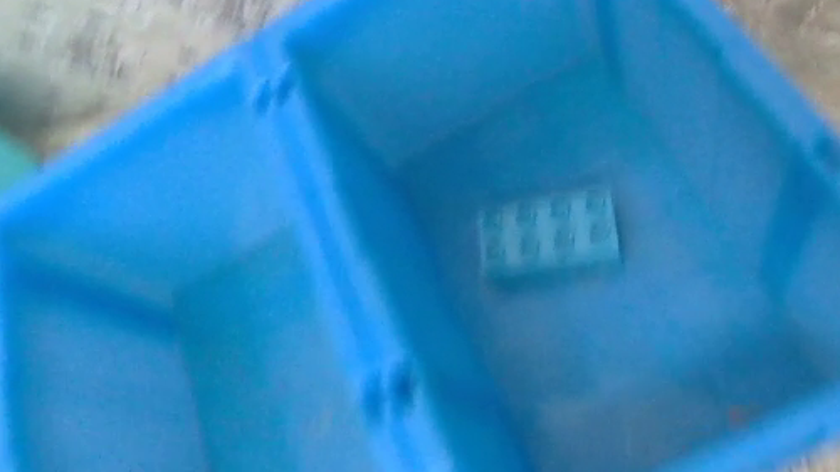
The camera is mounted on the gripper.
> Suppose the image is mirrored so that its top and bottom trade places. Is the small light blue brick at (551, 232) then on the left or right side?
right
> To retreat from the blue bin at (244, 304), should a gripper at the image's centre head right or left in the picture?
right
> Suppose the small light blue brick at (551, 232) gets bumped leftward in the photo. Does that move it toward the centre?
yes
